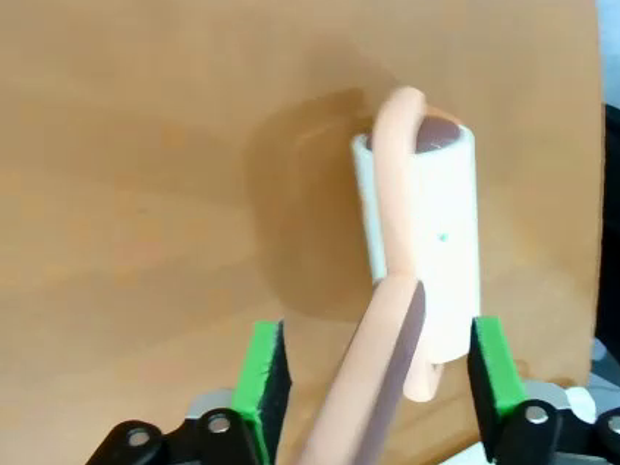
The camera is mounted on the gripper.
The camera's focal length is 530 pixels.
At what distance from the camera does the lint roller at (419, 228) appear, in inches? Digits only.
7.3

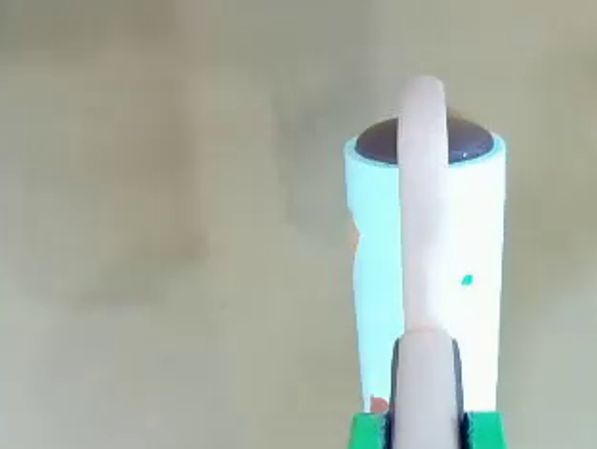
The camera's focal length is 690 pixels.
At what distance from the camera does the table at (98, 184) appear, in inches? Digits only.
9.8

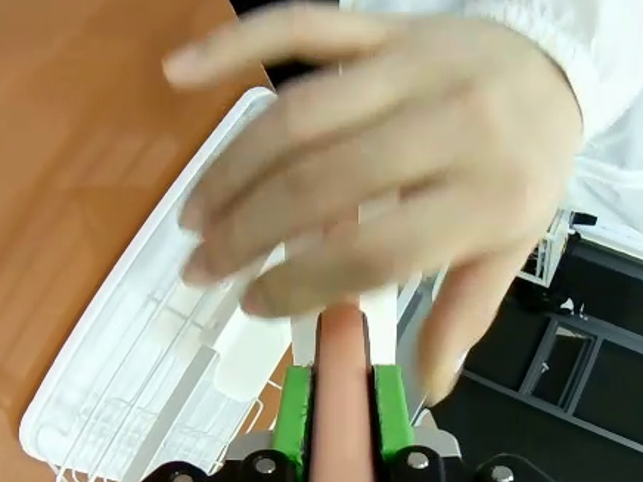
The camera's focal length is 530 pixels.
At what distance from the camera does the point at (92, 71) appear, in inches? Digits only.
14.4

